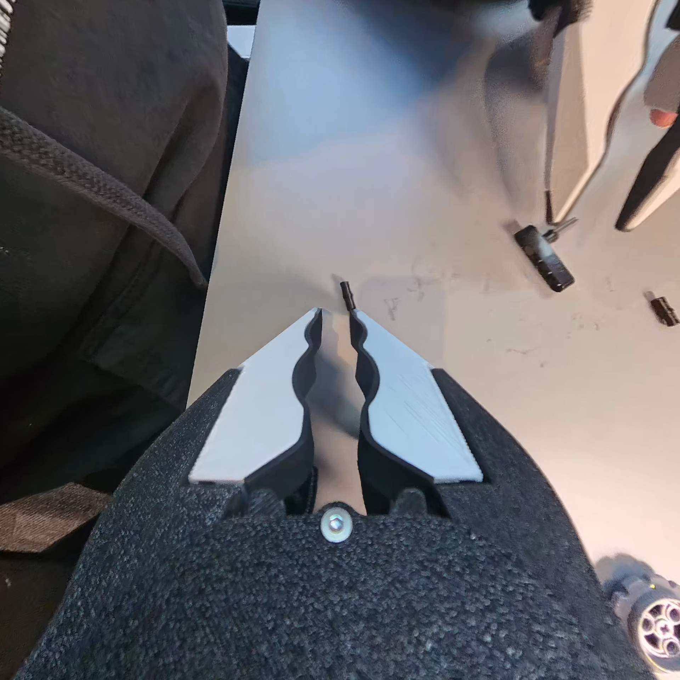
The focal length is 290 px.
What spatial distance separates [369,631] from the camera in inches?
1.57

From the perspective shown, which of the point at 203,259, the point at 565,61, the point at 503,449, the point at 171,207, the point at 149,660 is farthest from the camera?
the point at 203,259

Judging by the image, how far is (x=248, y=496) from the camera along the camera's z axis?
0.063 metres

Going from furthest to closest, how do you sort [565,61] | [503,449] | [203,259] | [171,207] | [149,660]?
[203,259] > [171,207] > [565,61] > [503,449] > [149,660]

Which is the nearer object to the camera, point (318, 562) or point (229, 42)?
point (318, 562)

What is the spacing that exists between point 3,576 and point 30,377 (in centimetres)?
20.7

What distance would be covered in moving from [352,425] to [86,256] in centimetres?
13.8

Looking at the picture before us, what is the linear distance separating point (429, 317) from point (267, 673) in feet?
0.472

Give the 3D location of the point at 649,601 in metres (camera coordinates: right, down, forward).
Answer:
(0.139, 0.117, 0.128)

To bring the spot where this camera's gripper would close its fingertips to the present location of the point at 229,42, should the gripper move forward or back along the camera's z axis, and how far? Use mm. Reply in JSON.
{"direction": "forward", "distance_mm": 28}

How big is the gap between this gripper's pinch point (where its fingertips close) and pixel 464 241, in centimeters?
8.1

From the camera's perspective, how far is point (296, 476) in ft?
0.238

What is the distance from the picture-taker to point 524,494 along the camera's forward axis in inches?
2.37

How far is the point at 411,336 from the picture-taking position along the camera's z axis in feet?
0.510

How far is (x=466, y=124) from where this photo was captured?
0.166 m

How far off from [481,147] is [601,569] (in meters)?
0.232

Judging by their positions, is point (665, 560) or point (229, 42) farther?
point (229, 42)

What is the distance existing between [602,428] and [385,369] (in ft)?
0.454

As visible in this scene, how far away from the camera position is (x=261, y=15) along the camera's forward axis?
0.574 feet

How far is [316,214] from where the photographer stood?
0.535 ft

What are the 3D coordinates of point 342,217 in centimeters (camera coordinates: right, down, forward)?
(0.1, -7.0, 16.3)

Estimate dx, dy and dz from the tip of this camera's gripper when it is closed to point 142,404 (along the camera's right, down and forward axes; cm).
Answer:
(-11.1, 5.1, 0.7)

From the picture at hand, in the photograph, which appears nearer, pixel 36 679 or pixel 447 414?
pixel 36 679

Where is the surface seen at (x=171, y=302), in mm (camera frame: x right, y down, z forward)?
(-89, -19, 150)

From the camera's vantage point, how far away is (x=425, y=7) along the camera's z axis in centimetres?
17.4

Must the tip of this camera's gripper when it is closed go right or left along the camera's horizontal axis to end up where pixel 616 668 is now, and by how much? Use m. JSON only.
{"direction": "right", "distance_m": 0.039}

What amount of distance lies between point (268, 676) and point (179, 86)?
0.191 metres
